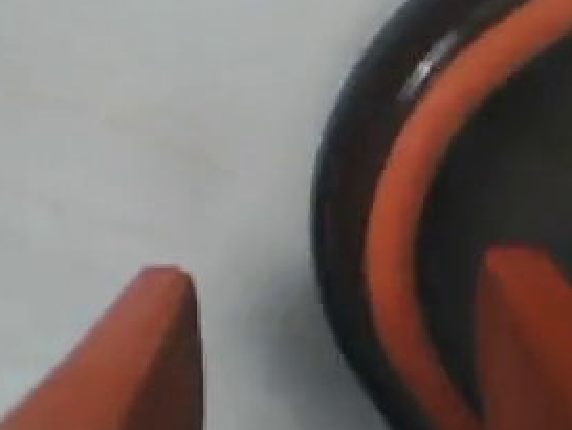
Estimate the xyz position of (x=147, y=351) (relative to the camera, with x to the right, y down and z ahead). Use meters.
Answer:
(-0.012, 0.012, 0.098)

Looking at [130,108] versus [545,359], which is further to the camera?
[130,108]

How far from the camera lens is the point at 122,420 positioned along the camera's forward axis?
8.8 cm

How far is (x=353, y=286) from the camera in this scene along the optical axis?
0.143m

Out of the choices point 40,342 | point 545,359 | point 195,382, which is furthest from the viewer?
point 40,342

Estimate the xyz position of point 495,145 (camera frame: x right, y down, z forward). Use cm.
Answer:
(2.9, -1.0, 14.4)

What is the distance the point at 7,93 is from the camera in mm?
133

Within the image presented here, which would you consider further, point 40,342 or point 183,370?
point 40,342

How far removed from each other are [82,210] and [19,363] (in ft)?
0.080

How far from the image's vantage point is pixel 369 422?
16.3 cm

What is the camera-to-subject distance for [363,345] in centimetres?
14.8

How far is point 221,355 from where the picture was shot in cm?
15.5

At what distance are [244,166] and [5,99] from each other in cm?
3.2

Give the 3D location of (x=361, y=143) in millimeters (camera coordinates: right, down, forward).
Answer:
(10, -9, 134)

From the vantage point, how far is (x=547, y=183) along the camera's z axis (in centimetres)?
14.8

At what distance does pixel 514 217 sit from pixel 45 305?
0.067 metres

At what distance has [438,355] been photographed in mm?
151

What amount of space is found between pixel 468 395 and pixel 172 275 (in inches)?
2.34

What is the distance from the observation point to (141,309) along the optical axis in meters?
0.106

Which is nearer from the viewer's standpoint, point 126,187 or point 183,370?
point 183,370

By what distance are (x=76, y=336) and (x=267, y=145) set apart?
38mm

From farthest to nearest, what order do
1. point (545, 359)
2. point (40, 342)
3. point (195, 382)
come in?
point (40, 342), point (195, 382), point (545, 359)
